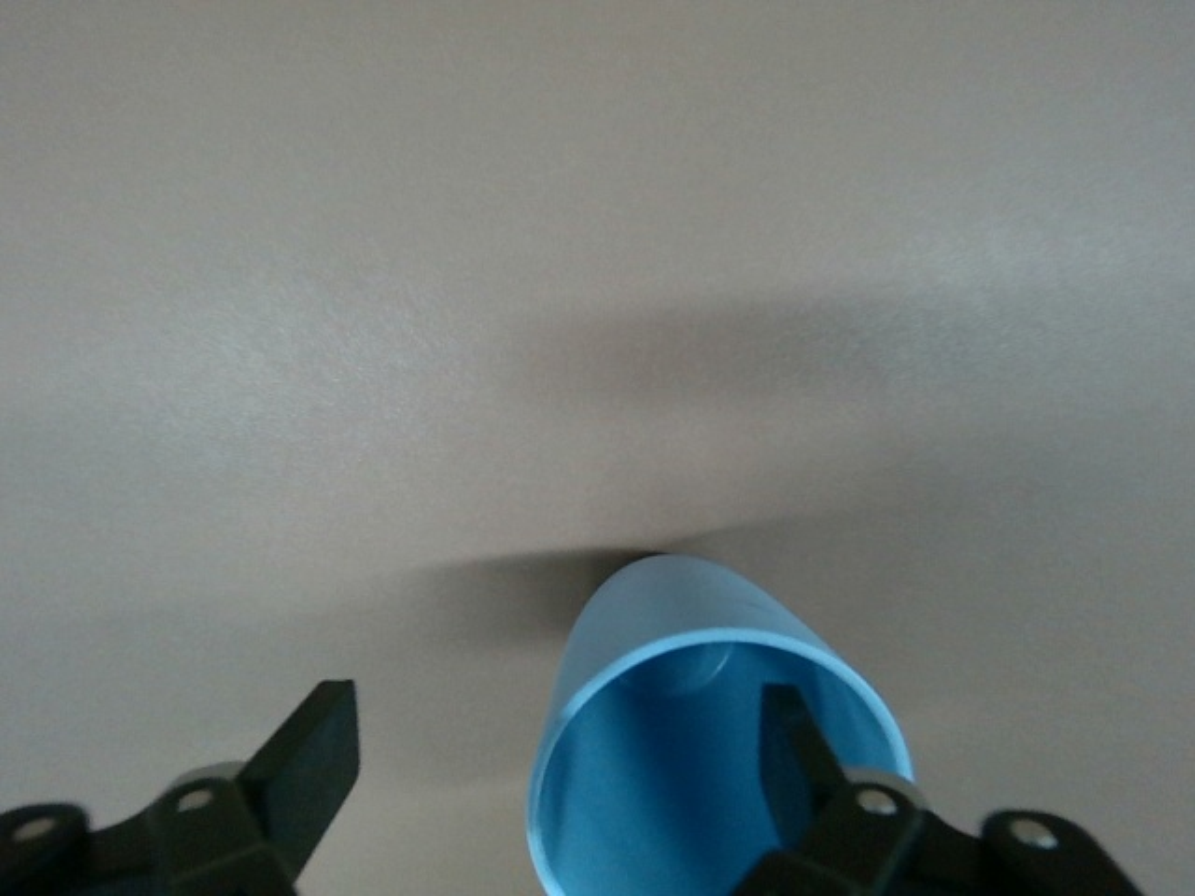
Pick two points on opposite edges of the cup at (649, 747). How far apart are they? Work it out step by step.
Physical size ~ 6.5 cm
Edges: (527, 825), (820, 639)
Size in pixels = sqrt((820 - 527)**2 + (825 - 639)**2) = 347 px
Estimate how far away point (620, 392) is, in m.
0.23
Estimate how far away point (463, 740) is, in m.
0.24
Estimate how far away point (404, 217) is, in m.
0.22
